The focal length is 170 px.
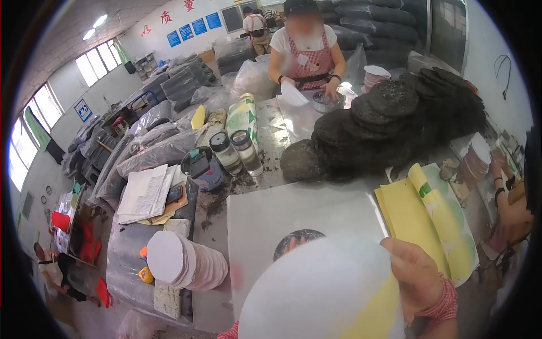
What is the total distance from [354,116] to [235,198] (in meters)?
0.53

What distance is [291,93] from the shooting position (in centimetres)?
70.1

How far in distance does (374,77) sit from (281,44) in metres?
0.55

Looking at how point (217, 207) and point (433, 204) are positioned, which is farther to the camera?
point (217, 207)

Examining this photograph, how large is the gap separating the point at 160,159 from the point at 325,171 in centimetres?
86.5

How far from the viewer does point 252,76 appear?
1.65 metres

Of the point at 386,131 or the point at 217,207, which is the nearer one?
the point at 386,131

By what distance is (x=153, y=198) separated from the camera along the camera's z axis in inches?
26.59

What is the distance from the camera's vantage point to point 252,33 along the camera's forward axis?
241.8 centimetres

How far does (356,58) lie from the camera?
1.40 metres

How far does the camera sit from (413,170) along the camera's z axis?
1.488ft

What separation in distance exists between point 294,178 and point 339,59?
2.833 ft

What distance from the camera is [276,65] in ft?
3.00

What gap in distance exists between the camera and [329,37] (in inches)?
30.14

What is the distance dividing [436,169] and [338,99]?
59.3 centimetres

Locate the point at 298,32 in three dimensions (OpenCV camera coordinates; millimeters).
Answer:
(144, -784, 743)

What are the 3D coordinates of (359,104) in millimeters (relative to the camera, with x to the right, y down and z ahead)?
(320, -249, 553)

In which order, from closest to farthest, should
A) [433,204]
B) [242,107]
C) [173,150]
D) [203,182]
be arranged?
[433,204] < [203,182] < [173,150] < [242,107]

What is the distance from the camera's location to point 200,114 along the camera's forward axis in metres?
0.87

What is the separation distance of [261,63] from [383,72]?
1.39 meters

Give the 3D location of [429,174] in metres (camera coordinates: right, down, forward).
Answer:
(0.612, 0.013, 0.470)

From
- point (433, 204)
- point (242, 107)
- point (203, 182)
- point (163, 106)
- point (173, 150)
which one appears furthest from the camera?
point (163, 106)

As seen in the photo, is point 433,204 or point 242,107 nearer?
point 433,204
